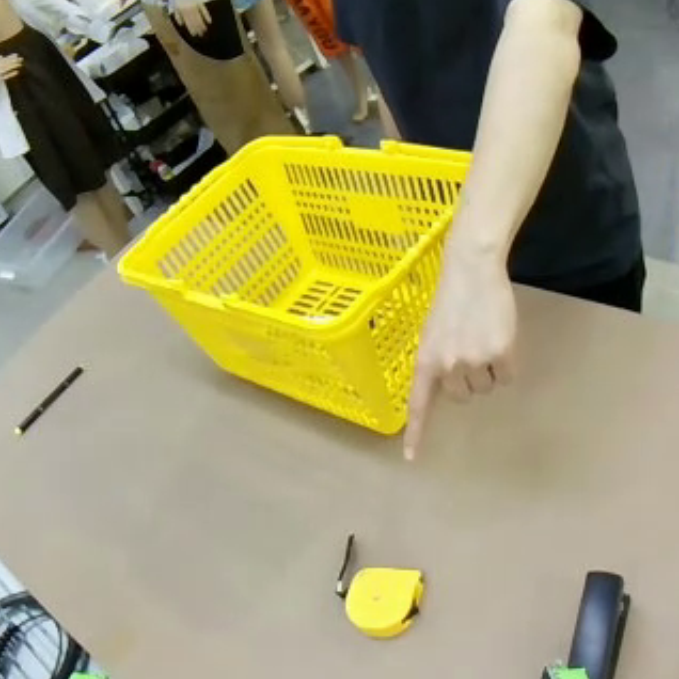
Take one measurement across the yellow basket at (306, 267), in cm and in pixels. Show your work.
Real size: about 28.8 cm
Edge pixels: (252, 381), (312, 137)
Size in pixels = sqrt((312 - 252)^2 + (381 - 137)^2) = 251 px
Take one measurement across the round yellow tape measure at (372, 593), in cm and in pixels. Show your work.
Real size: about 5.6 cm
Edge pixels: (355, 627), (386, 569)
Size in pixels = sqrt((386 - 355)^2 + (627 - 569)^2) = 66 px
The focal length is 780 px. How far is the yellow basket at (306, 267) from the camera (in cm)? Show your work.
Distance from the camera = focal length * real size / size in pixels = 780 * 28.8 / 251 = 89.5 cm
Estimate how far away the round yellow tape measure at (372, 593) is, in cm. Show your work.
Distance from the camera = focal length * real size / size in pixels = 780 * 5.6 / 66 = 66.2 cm
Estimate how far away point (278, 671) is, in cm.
65.1
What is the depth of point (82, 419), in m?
0.998
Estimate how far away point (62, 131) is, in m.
2.175
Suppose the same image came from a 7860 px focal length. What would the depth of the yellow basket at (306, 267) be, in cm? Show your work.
Distance from the camera = focal length * real size / size in pixels = 7860 * 28.8 / 251 = 901.9 cm
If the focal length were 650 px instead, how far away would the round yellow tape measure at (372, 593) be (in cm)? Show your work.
Distance from the camera = focal length * real size / size in pixels = 650 * 5.6 / 66 = 55.2 cm
